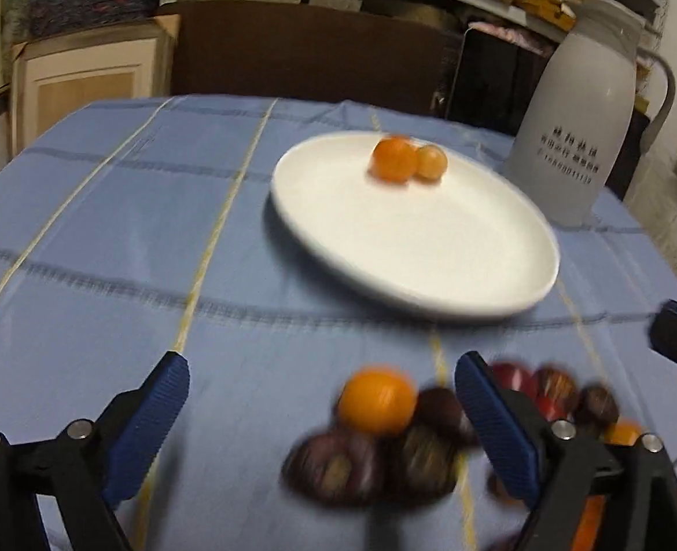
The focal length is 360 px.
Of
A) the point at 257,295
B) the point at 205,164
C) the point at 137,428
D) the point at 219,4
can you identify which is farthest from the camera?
the point at 219,4

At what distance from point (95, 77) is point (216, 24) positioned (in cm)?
41.8

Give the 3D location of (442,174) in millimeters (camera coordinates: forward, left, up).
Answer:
(363, -114, 108)

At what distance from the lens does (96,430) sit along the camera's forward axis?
65 mm

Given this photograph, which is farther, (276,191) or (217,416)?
(276,191)

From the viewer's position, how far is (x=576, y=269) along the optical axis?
1.077 feet

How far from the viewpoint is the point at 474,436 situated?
0.15 m

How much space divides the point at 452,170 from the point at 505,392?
337 millimetres

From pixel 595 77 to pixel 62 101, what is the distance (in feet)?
4.36

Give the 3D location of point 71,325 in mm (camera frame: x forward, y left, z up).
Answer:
(177, 167, -34)

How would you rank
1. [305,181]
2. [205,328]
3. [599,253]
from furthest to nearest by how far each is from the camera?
1. [599,253]
2. [305,181]
3. [205,328]

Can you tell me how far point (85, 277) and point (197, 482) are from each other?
162 millimetres

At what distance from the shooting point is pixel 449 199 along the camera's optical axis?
36.0 centimetres

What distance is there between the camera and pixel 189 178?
0.31m

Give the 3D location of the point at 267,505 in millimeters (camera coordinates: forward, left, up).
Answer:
(138, 31, -107)

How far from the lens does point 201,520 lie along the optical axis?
12.5cm

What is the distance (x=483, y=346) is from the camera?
0.23 m

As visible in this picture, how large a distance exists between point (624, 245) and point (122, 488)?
1.888ft

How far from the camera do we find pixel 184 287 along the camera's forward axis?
0.722 ft

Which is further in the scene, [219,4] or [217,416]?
[219,4]

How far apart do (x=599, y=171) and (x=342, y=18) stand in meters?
0.87

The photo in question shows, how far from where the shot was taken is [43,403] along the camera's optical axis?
137mm

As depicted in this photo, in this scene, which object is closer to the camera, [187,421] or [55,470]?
[55,470]
